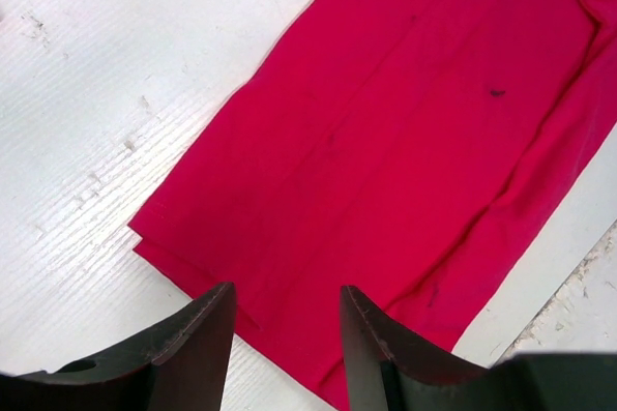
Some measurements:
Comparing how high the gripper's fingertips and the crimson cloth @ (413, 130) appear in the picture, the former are lower.
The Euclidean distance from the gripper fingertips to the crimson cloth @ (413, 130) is 21 centimetres.
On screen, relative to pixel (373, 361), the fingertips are higher.
